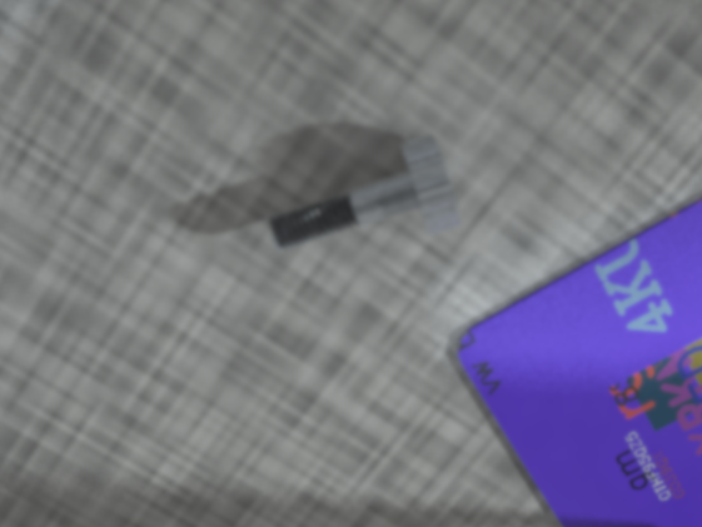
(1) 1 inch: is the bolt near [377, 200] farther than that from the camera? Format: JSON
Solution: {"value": true}
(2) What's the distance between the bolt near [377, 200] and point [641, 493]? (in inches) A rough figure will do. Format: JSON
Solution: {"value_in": 2}
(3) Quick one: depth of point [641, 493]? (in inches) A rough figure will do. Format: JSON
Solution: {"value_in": 3}
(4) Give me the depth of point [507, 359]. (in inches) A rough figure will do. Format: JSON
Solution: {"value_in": 3}
